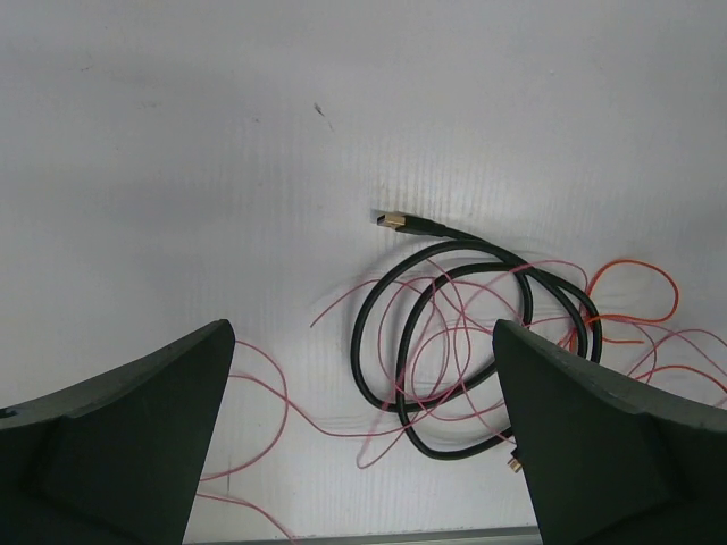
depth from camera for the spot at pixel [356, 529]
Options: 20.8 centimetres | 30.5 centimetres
30.5 centimetres

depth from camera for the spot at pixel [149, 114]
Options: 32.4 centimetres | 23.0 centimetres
23.0 centimetres

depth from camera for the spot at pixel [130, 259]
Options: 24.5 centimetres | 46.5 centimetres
24.5 centimetres

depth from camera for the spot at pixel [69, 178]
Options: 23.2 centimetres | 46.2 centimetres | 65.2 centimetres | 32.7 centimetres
23.2 centimetres

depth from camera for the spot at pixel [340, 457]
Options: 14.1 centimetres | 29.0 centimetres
29.0 centimetres

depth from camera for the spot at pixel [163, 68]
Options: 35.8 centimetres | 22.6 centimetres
22.6 centimetres

